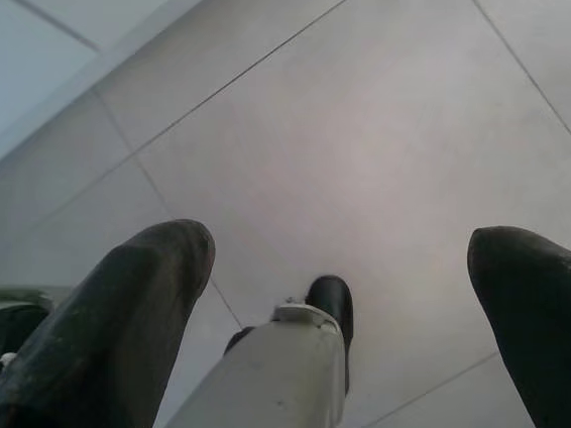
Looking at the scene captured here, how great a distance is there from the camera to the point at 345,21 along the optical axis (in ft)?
2.047

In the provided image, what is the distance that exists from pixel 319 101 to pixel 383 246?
24.5cm

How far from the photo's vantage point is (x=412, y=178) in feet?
2.004

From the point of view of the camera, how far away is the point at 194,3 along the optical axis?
0.611 m

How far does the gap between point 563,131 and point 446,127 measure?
0.164m

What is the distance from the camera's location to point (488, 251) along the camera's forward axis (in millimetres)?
90

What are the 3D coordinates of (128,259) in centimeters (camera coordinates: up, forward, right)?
(-0.8, 7.3, -2.8)

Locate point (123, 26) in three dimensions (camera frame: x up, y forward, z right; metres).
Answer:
(0.270, 0.592, -0.233)

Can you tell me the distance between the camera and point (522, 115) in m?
0.587

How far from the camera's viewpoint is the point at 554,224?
1.905 feet

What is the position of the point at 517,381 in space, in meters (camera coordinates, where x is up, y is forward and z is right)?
(-0.034, 0.083, 0.048)

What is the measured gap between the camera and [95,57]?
0.621 meters

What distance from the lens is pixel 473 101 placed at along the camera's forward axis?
0.598 m

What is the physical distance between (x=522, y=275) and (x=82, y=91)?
73.8 cm

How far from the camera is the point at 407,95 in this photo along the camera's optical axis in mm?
611

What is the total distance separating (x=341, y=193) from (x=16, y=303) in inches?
16.96

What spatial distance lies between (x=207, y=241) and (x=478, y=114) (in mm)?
598

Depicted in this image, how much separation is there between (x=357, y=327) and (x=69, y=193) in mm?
522
